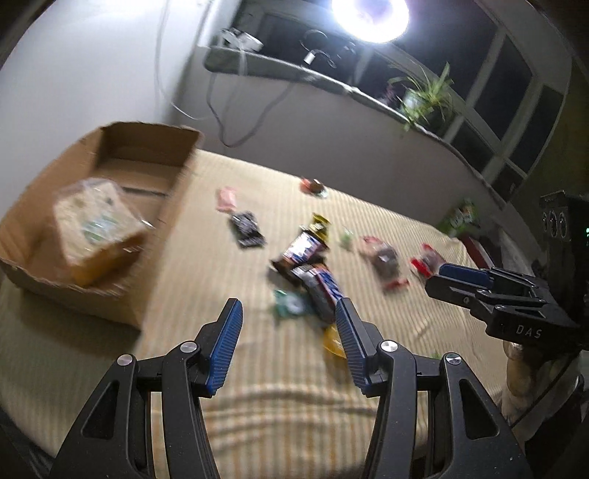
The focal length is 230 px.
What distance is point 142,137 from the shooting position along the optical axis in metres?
0.25

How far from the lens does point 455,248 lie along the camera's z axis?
447 mm

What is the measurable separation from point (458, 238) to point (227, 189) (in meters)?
1.01

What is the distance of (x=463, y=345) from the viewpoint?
24.0cm

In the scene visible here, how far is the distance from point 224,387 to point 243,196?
23.6 cm

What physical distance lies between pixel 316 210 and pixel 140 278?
267mm

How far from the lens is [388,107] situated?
0.57 meters

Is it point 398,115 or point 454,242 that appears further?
point 398,115

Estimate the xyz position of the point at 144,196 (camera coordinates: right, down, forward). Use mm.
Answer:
(-173, -58, 226)

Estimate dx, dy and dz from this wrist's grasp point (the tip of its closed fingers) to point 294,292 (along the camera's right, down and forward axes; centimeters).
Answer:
(0.4, 1.2, 9.2)

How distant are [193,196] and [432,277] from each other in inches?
10.73

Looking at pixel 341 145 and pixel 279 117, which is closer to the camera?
pixel 279 117

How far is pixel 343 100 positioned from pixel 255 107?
0.849 ft

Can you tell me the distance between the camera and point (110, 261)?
13.9 centimetres

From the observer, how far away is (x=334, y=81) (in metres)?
0.52

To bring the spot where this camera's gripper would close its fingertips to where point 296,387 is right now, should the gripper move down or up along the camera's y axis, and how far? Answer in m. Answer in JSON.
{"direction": "down", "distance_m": 0.076}

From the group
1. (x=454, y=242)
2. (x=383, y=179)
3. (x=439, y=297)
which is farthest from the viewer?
(x=383, y=179)

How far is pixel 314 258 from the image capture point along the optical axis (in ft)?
0.79

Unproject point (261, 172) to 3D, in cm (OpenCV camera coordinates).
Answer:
(-4.7, -12.0, 35.8)

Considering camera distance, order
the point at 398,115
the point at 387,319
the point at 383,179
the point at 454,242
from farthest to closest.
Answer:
the point at 383,179, the point at 398,115, the point at 454,242, the point at 387,319

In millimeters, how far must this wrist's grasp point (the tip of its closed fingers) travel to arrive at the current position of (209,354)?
66

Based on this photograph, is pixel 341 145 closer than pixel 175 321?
No

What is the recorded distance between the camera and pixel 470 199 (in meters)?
0.80

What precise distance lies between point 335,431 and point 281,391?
5.8cm

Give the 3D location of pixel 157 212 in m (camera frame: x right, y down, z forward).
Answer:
(-0.148, -0.036, 0.219)

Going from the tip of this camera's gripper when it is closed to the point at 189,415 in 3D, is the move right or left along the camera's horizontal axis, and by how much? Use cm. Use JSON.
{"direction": "left", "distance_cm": 2.7}

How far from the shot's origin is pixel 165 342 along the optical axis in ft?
0.46
